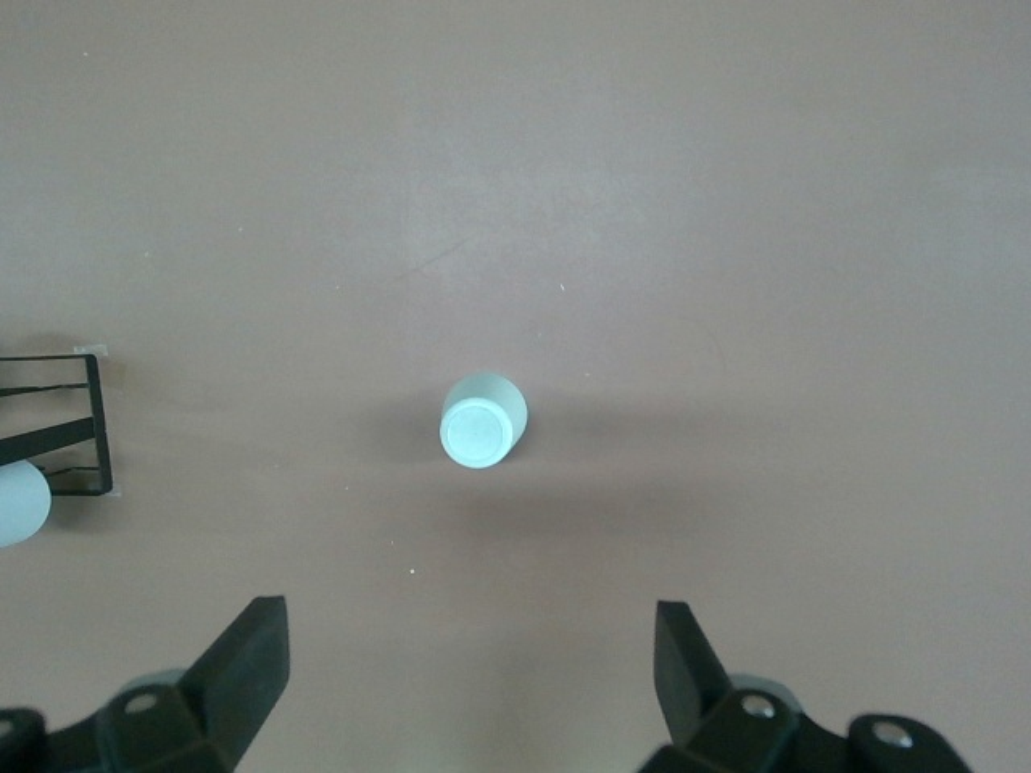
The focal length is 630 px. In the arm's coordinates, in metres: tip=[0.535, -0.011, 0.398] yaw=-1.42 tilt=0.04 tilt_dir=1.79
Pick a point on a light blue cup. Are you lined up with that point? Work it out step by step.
Light blue cup: pixel (485, 406)
Going straight down, the gripper lands at: (518, 409)
Error right in the picture ≈ -0.024 m
Error up in the picture ≈ 0.009 m
Picture right, in the arm's axes = (cos(yaw), sin(yaw)) = (cos(-1.42), sin(-1.42)) = (0.150, -0.989)
Picture up, in the arm's axes = (-sin(yaw), cos(yaw)) = (0.989, 0.150)
Move = error right * picture right + error up * picture up = -0.024 * (0.150, -0.989) + 0.009 * (0.989, 0.150) = (0.005, 0.025) m
Target = tip + move = (0.535, -0.011) + (0.005, 0.025) = (0.540, 0.014) m
Length of the move = sqrt(0.005^2 + 0.025^2) = 0.025 m
Lined up (within 0.02 m)? 0.025 >= 0.02, so no
